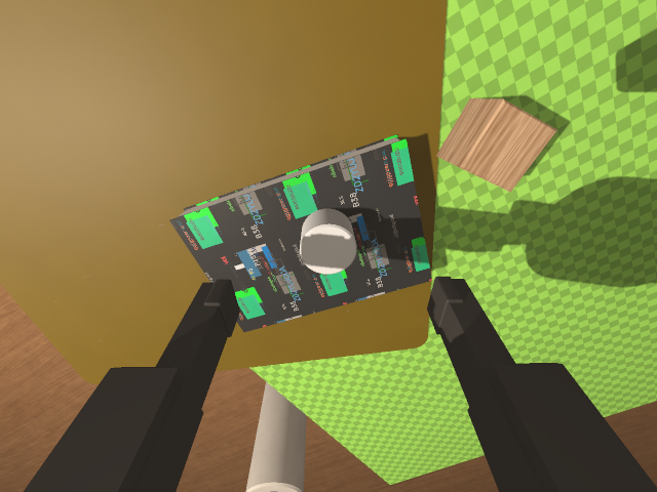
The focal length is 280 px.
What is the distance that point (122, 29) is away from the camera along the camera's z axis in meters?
0.166

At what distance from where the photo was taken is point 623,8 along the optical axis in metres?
0.170

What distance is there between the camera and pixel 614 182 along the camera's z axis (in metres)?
0.223

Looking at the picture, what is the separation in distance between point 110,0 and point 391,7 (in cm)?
16.4

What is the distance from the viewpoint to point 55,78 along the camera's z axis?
0.579 ft

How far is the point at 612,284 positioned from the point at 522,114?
23.5 cm

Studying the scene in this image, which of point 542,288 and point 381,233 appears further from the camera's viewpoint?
point 542,288

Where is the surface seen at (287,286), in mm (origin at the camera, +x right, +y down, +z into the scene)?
(-34, 34, 231)

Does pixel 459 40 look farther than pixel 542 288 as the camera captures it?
No

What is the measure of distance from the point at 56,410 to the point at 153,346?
1846mm

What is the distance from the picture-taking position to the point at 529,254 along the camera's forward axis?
0.830ft

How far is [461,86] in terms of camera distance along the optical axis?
0.613 feet

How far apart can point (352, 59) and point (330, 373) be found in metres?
0.307

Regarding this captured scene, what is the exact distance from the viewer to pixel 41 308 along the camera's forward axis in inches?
10.36

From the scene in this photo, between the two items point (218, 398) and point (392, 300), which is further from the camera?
point (218, 398)

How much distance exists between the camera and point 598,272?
0.869 feet

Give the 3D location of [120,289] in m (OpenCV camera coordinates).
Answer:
(-0.193, 0.040, 0.256)
